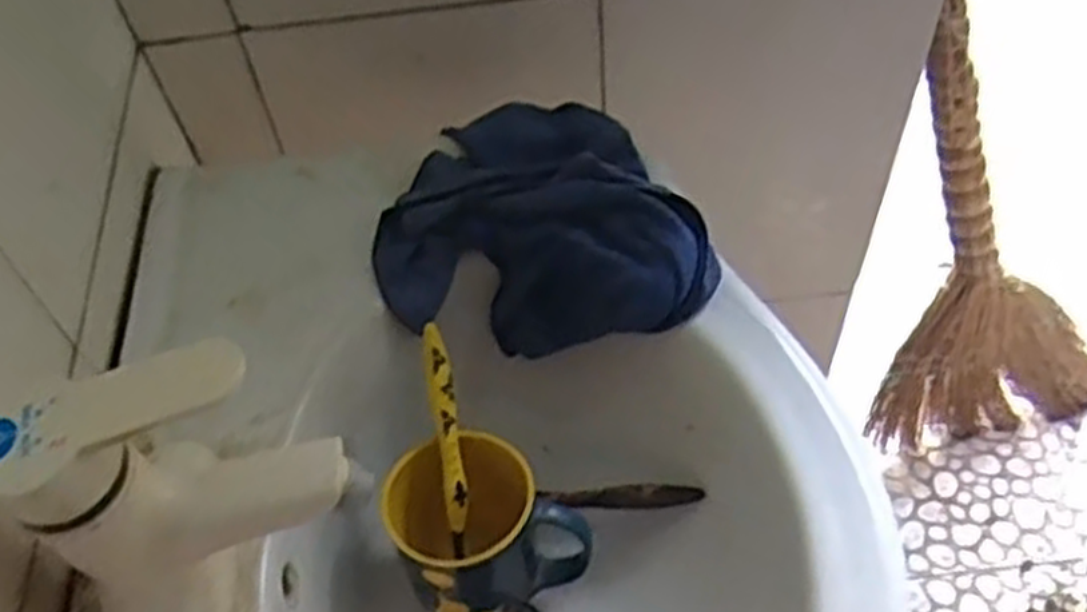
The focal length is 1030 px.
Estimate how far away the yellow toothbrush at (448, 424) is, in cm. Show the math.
Opposite edges: (432, 322), (463, 556)
Actual size across the view ≈ 13.9 cm
Apparent size = √((463 − 432)² + (556 − 322)²) = 236 px
Depth = focal length × actual size / apparent size = 1030 × 13.9 / 236 = 60.7 cm
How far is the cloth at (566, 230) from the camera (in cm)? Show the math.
Opposite edges: (372, 262), (720, 262)
Actual size across the view ≈ 22.2 cm
Apparent size = 720 − 372 = 348 px
Depth = focal length × actual size / apparent size = 1030 × 22.2 / 348 = 65.7 cm
